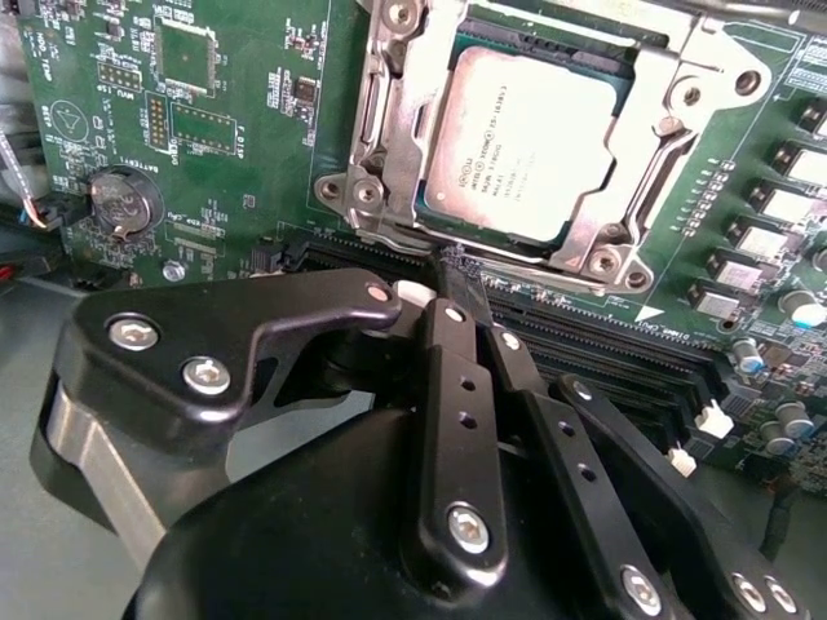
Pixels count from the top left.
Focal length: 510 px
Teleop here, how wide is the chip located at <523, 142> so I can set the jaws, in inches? 1.7
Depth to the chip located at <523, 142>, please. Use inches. 5.0
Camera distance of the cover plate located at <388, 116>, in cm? 13.2
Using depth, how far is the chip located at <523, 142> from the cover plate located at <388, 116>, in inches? 1.4
